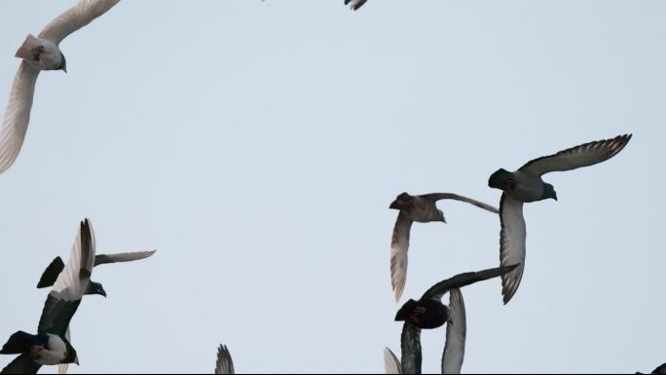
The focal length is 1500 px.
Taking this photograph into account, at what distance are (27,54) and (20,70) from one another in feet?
1.22

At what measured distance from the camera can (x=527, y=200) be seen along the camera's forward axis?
86.5 ft

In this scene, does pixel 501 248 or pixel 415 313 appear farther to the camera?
pixel 501 248

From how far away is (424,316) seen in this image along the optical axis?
2222 cm

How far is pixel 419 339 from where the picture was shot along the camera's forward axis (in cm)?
2222

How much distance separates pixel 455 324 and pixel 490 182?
9.07 ft

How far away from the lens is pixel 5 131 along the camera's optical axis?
27.0 meters

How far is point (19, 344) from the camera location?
21.4 metres

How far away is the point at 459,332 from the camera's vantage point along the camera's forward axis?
2464 cm

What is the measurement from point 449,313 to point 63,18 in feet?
30.4

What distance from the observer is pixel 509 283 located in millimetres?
27031

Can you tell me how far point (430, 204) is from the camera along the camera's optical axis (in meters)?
27.7

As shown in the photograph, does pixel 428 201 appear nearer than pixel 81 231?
No

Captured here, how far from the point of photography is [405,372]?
21.6 metres

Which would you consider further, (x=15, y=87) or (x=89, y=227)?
(x=15, y=87)

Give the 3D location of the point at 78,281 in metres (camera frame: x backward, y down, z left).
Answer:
(-22.30, 1.39, 3.79)

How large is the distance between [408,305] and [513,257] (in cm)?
566

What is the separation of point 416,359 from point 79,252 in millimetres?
5237

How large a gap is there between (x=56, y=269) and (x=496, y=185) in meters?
7.63

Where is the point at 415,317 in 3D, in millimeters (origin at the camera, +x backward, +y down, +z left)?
(-22172, 1917, -1218)

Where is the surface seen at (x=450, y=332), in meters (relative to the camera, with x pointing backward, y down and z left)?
(-24.58, 2.38, -1.93)
